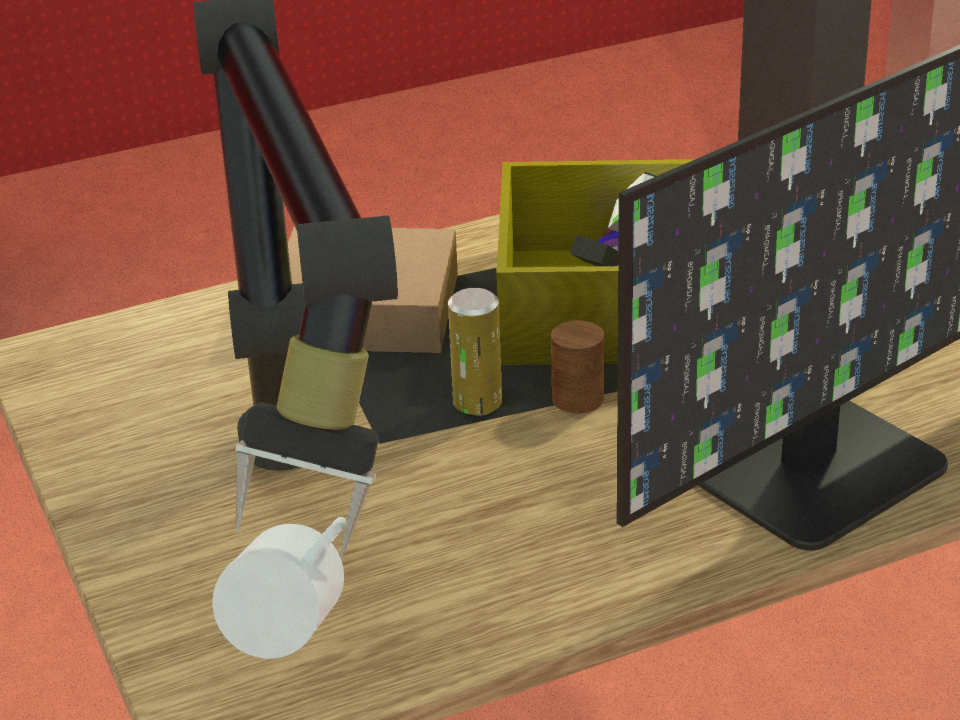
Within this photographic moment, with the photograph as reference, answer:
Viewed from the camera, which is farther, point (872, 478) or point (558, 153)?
point (558, 153)

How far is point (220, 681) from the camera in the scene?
1.657 meters

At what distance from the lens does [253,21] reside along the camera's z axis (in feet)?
5.725

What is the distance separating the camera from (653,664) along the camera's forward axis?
2916 millimetres

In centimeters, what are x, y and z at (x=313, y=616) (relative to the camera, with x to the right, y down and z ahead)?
(-13.7, 21.0, 151.9)

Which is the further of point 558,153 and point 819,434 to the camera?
point 558,153

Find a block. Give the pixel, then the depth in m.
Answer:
(594, 252), 2.075 m

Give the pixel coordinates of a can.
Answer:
(475, 351)

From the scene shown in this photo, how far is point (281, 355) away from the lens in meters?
1.864

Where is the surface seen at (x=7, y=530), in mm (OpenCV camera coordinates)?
(-832, 300, 3261)

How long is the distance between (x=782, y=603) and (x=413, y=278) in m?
1.184

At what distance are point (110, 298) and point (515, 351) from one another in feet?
6.666

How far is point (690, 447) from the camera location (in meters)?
1.711

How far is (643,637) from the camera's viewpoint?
1705mm

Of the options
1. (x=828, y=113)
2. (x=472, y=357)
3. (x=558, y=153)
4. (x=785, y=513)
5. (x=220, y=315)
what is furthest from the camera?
(x=558, y=153)

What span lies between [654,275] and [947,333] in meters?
0.484

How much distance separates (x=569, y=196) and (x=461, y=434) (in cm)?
40.7

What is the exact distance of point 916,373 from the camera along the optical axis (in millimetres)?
2028

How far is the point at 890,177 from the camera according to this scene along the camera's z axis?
1736mm
